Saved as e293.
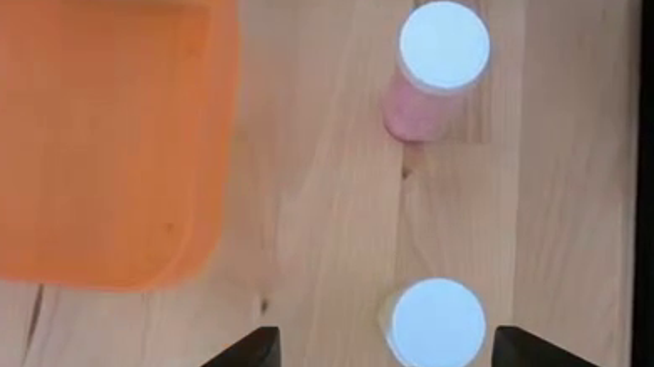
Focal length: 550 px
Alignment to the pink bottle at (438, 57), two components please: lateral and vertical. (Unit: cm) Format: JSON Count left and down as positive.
{"left_cm": -2.0, "down_cm": -5.8}

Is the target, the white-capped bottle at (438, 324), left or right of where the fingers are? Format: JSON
{"result": "right"}

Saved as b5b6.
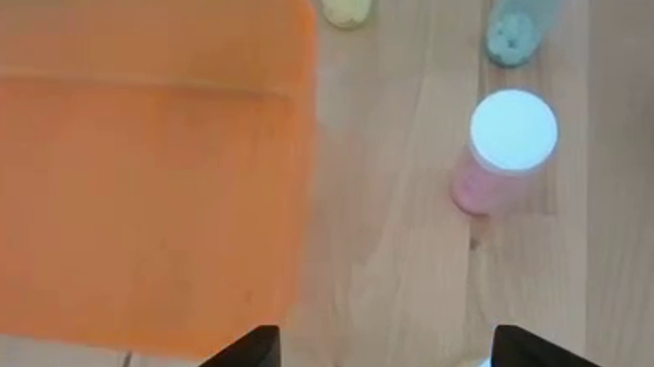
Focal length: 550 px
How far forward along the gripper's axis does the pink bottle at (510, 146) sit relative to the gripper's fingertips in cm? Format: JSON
{"result_cm": 7.3}

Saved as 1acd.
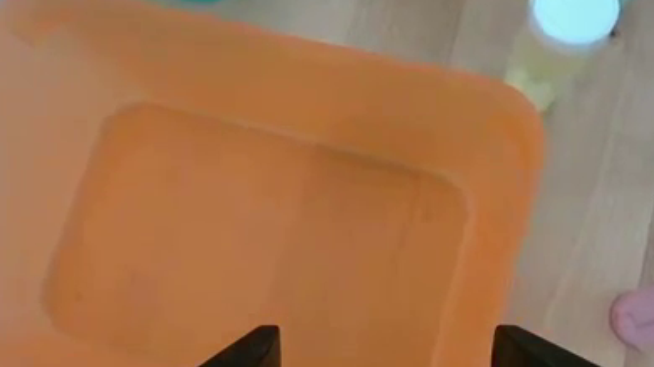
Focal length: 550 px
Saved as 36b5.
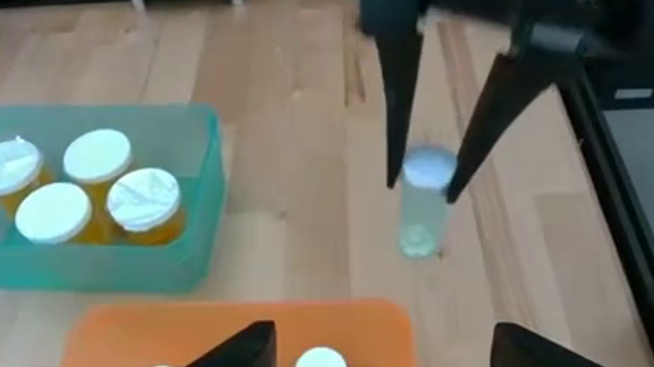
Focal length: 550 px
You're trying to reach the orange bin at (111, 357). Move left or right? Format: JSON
{"result": "left"}

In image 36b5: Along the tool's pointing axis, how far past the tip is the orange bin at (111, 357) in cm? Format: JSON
{"result_cm": 19.2}

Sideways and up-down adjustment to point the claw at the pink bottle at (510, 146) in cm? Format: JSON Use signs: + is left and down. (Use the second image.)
{"left_cm": -4.4, "down_cm": -3.2}

